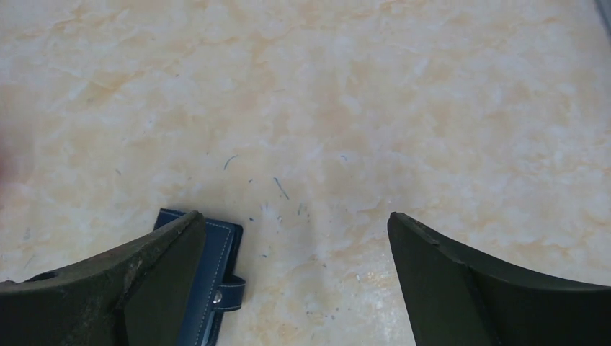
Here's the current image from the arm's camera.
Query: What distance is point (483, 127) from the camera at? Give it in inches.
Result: 12 in
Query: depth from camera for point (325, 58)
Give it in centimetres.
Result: 33 cm
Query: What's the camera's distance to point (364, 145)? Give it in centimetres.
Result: 30 cm
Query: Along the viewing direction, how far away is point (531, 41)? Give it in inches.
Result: 13 in
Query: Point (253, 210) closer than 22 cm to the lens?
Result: nope
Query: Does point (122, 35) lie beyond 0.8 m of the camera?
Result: nope
